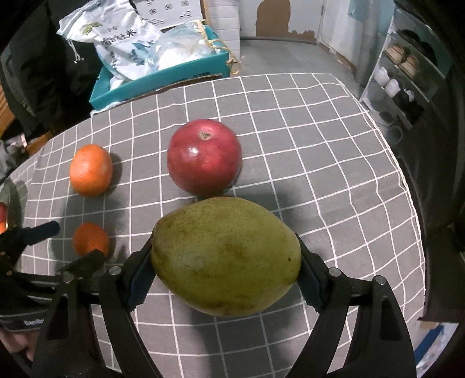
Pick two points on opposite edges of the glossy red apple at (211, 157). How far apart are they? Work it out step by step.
Physical span ~ 6.4 cm
Endpoints: (167, 157), (241, 157)
Apparent span = 241 - 167 = 74 px
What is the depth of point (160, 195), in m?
0.19
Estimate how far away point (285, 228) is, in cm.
9.1
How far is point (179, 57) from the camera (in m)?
0.34
